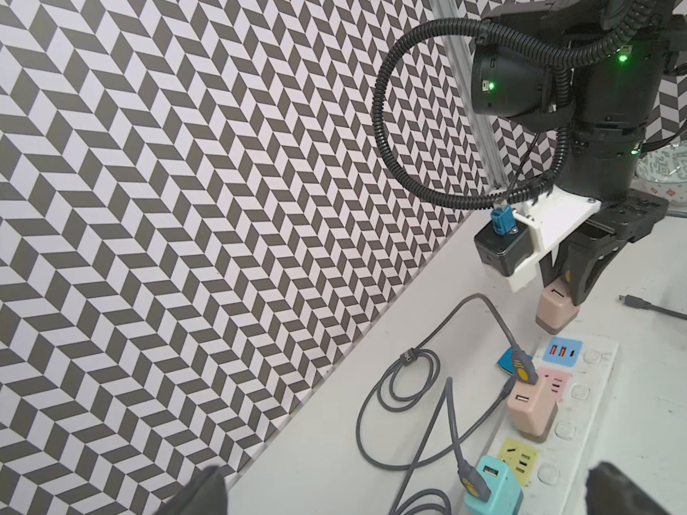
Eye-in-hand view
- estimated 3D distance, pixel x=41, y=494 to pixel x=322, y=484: 29.8 cm
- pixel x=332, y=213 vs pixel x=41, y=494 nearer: pixel x=41, y=494
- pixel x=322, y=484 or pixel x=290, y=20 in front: pixel x=322, y=484
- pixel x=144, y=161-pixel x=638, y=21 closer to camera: pixel x=638, y=21
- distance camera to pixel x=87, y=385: 45.5 cm
